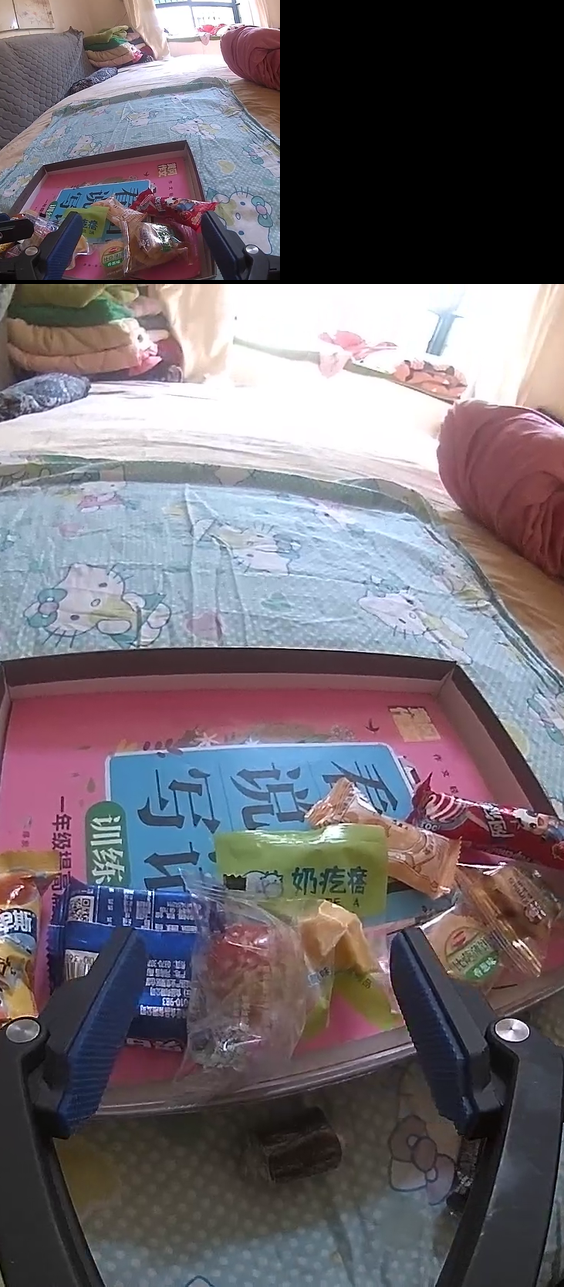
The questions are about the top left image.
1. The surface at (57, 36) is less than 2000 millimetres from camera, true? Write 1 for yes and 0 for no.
1
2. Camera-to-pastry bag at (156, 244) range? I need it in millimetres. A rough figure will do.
That's 137 millimetres.
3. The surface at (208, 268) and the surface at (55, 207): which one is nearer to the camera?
The surface at (208, 268), it seems.
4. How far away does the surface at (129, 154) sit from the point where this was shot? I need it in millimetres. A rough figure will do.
The camera is 318 millimetres from the surface at (129, 154).
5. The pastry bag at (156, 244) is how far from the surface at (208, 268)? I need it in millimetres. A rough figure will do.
Straight line: 54 millimetres.
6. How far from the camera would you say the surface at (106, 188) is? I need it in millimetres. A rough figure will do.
It's roughly 279 millimetres from the lens.
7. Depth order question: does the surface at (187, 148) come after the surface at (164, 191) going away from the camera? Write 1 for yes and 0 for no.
1
